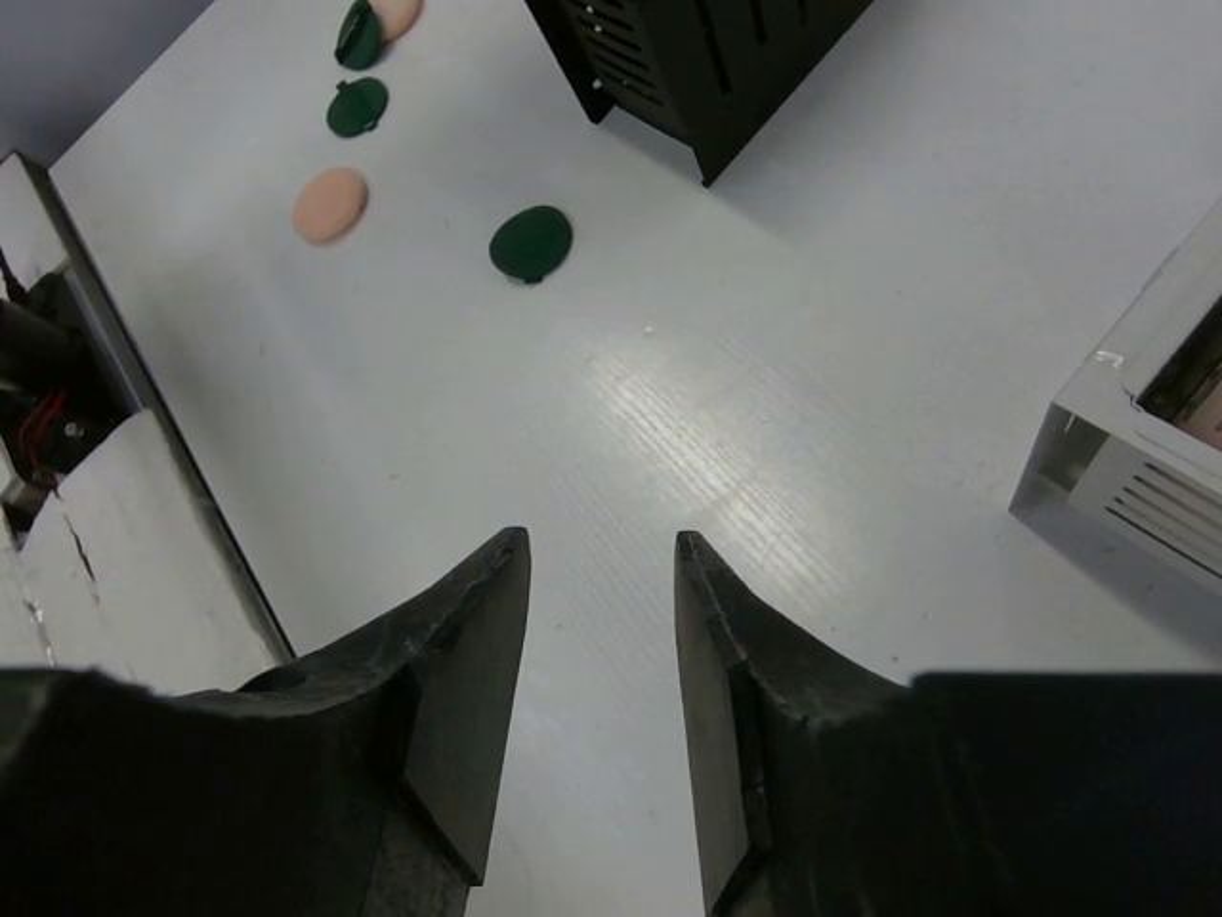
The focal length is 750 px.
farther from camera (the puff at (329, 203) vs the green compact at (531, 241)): puff
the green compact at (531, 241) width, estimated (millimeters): 54
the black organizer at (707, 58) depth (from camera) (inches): 14.7
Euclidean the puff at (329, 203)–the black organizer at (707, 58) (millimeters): 313
